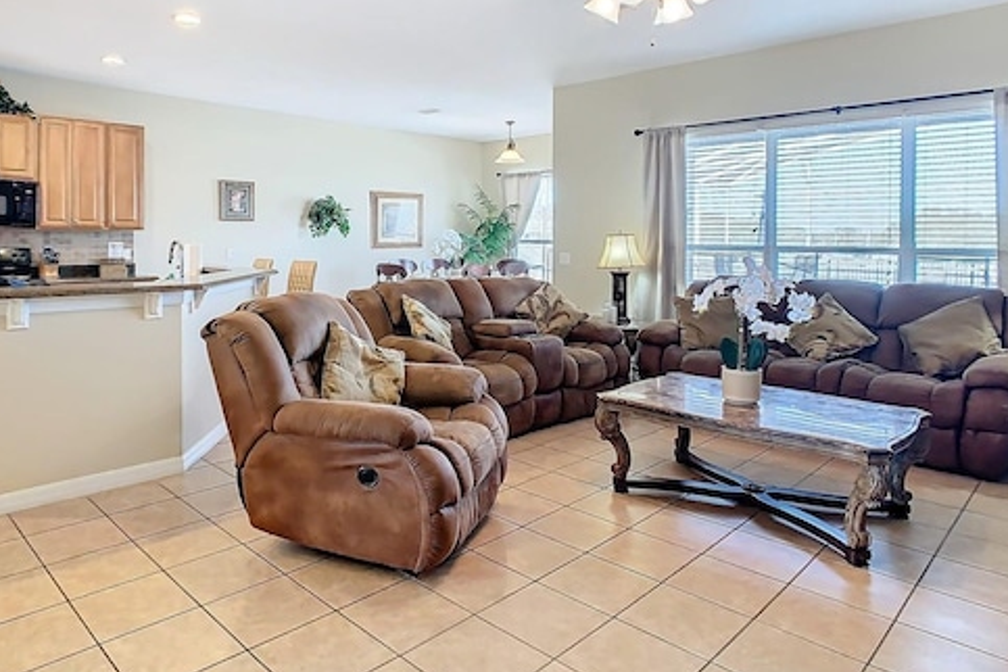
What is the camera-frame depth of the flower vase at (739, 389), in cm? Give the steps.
Opposite edges: (721, 386), (761, 386)
True size across the line of sight ≈ 19.4 cm
Size in the image = 761 - 721 = 40 px
Focal length ≈ 680 px
Distance = focal length * true size / size in the image = 680 * 19.4 / 40 = 329.8 cm
